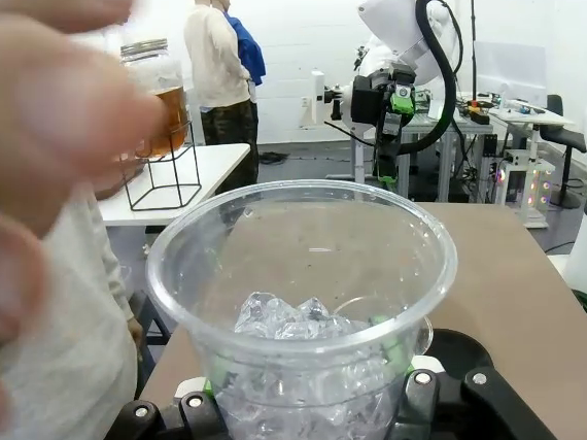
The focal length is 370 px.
Input: Please tell me whether the spot at (250, 63) or the spot at (338, 29) is farther from the camera.
Output: The spot at (338, 29)
Input: Judging by depth only, is the spot at (285, 19) nearer to the viewer than the spot at (442, 388)?
Output: No
Input: what depth is the spot at (498, 170) at
Report lengths in centimetres.
Output: 219 cm
Input: Could you estimate how far the spot at (513, 17) is from the camera in centimetres?
Output: 289 cm
